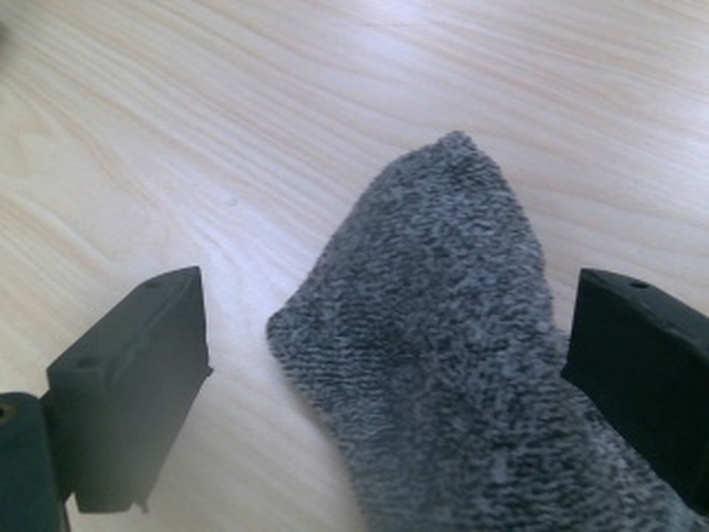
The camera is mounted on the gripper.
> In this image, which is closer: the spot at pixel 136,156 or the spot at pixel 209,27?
The spot at pixel 136,156
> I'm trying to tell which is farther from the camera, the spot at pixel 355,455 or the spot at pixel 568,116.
The spot at pixel 568,116
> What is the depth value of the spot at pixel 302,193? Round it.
20 cm
